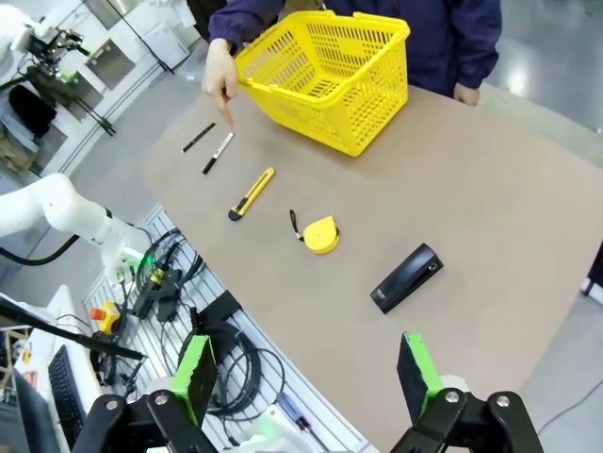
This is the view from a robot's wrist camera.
- How much distance separates the camera from the spot at (94,45)?
[A] 3012 millimeters [B] 6425 millimeters
- [A]
- Q: distance between the spot at (319,64) and the spot at (563,122)?
[A] 1495 millimeters [B] 2550 millimeters
- [A]
- Range to the spot at (298,299)?
[A] 578 millimeters [B] 277 millimeters
- [A]
